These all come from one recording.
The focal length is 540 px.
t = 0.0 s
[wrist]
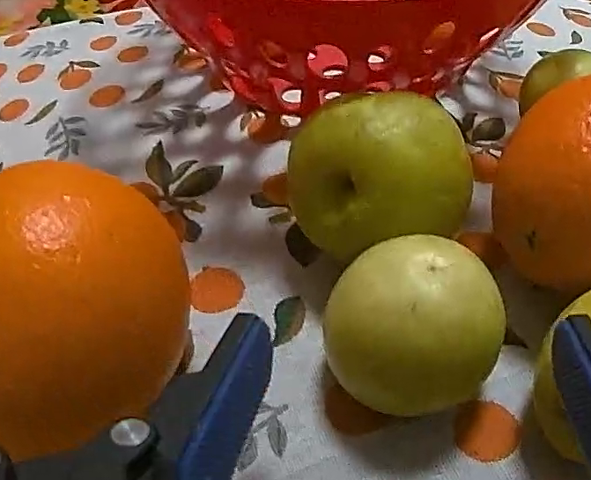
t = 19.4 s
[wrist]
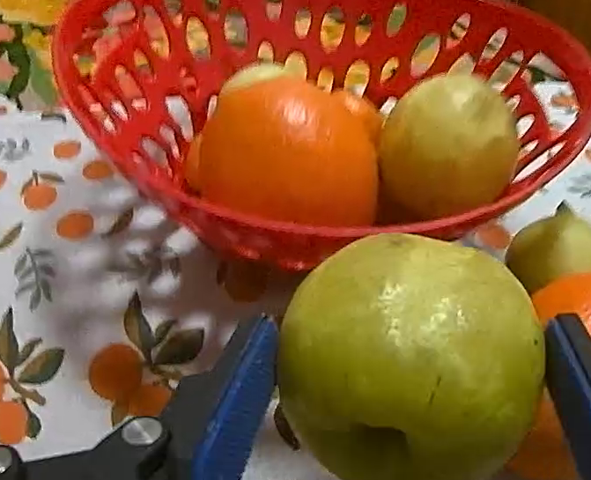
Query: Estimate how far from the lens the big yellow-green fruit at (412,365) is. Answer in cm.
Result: 9.7 cm
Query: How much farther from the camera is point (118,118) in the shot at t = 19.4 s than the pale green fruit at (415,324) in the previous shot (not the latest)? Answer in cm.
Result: 11.2 cm
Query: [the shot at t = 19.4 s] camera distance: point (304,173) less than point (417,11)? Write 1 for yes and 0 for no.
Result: 1
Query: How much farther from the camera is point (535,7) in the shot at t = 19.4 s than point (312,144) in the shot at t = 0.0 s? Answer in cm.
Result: 151.6 cm
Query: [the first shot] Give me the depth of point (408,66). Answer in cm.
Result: 19.1 cm
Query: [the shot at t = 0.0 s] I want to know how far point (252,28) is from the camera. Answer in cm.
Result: 17.4 cm
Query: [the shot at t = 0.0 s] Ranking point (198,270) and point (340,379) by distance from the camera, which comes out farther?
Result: point (198,270)
